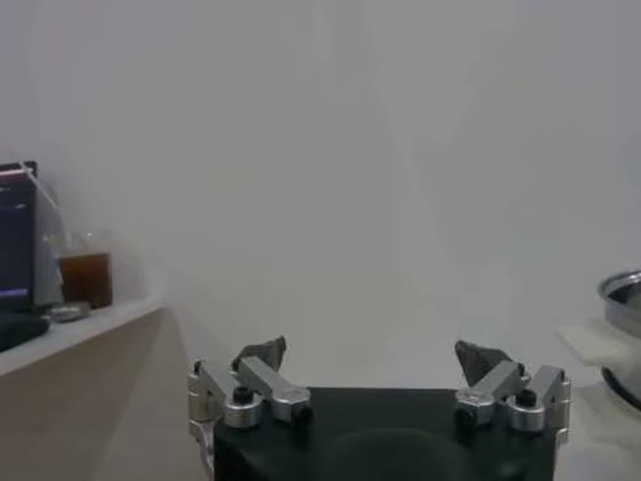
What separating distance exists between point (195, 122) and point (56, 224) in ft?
1.026

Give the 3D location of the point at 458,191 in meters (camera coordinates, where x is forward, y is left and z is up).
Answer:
(0.645, -0.213, 0.075)

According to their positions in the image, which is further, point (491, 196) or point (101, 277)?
point (101, 277)

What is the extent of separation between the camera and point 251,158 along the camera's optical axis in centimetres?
71.1

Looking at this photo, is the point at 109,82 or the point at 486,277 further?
the point at 109,82

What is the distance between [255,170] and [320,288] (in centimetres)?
21.9

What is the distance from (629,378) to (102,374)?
82.8cm

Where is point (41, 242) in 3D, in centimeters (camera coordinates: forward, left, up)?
(77.3, 47.8, -0.3)

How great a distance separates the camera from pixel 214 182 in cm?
72.9

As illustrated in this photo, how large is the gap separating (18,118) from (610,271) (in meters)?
1.015

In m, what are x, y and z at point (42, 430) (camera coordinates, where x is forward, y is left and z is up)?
(0.860, 0.531, -0.364)

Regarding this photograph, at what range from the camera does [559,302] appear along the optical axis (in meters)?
0.628

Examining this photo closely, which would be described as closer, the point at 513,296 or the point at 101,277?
the point at 513,296

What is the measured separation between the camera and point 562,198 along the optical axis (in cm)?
61.3

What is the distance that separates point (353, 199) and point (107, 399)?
58.7 centimetres

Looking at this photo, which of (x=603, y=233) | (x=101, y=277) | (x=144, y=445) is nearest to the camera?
(x=603, y=233)

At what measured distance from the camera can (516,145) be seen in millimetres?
621

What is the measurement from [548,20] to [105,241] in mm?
761

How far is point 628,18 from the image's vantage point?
575 mm

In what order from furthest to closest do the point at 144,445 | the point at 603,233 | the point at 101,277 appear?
1. the point at 144,445
2. the point at 101,277
3. the point at 603,233

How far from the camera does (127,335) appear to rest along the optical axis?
79.6 cm

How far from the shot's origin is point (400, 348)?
68.9 centimetres

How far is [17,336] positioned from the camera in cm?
54.4
